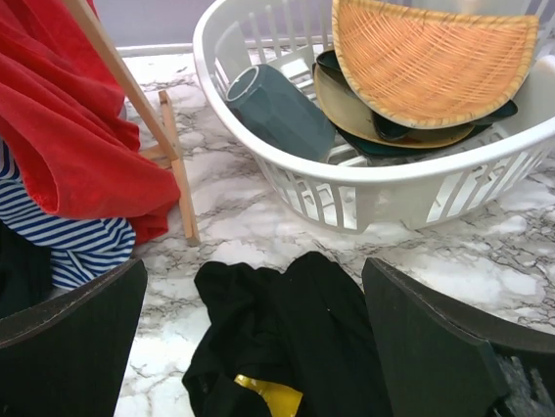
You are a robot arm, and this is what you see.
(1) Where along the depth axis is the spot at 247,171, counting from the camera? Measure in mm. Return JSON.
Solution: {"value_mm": 515}
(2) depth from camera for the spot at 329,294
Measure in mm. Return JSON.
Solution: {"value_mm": 338}
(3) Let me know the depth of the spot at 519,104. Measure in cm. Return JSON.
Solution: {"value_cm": 42}
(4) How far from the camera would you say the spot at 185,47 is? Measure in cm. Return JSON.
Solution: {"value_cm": 69}
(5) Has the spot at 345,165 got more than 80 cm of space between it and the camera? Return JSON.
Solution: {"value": false}
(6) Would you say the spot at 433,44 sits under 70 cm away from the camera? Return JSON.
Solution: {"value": true}
